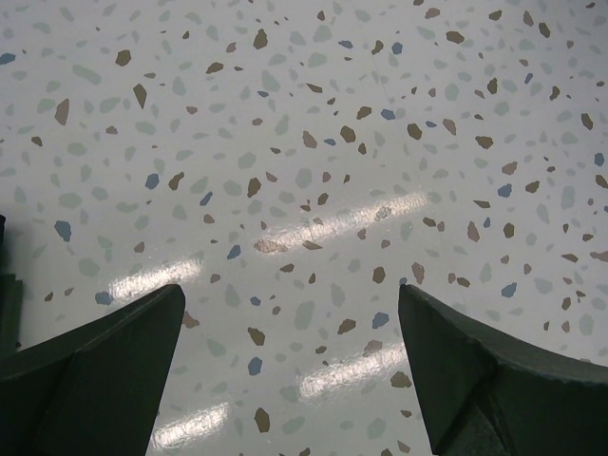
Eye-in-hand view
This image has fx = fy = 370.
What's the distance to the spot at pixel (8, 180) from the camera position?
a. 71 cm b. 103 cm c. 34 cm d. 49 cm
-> c
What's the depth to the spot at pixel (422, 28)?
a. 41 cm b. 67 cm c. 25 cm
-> a
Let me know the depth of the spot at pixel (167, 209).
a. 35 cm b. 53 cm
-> a
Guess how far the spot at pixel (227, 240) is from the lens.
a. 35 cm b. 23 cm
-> a
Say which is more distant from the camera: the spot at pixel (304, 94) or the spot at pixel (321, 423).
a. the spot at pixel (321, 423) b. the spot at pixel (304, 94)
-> b
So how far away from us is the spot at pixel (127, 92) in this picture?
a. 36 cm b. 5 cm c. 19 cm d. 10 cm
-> a
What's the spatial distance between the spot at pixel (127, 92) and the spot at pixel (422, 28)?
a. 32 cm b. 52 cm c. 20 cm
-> a
